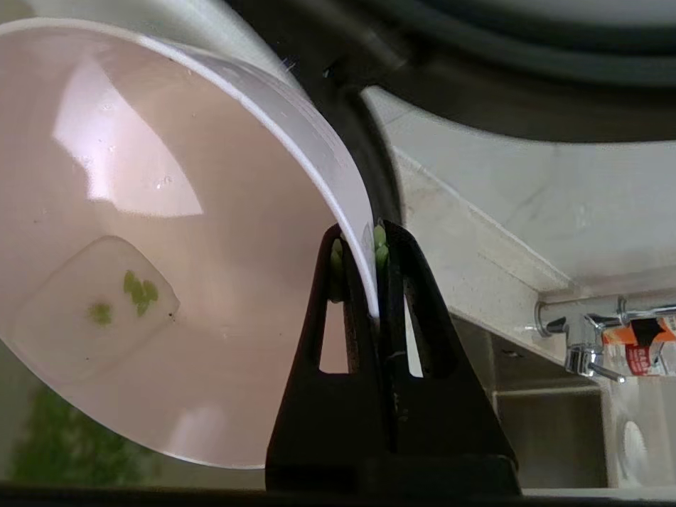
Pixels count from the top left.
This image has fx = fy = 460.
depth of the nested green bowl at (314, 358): No nested green bowl in view.
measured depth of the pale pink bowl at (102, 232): 7.2 in.
